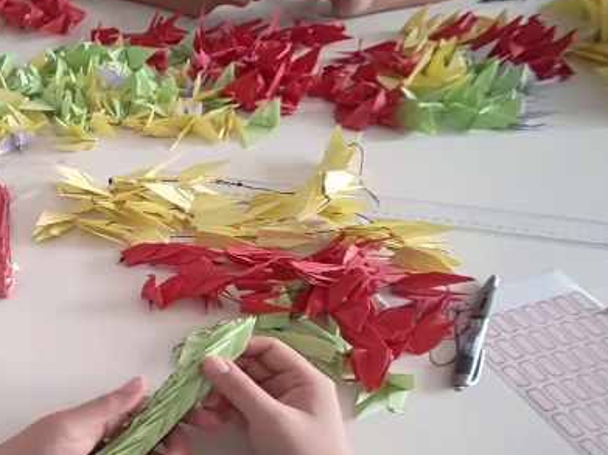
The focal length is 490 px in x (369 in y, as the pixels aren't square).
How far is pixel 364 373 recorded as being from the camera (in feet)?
1.199

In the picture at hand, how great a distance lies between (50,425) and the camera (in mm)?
215

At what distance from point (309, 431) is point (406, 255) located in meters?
0.249

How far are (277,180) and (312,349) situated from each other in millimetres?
241

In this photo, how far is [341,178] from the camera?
0.493 meters

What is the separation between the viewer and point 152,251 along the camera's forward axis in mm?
408

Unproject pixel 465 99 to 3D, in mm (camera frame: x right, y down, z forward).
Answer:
(139, -158, 693)

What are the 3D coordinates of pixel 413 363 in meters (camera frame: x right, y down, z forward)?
(0.080, 0.131, 0.412)

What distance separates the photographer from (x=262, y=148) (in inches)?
23.54

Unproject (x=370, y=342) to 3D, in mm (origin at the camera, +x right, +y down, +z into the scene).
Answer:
(47, 102, 376)

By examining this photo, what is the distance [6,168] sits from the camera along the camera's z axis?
1.507 ft

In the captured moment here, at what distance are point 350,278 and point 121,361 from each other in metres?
0.185

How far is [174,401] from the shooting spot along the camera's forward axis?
0.887 ft

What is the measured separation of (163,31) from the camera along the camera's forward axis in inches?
28.05

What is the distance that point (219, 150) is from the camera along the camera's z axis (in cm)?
58.3

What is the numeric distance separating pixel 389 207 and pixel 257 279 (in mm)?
194
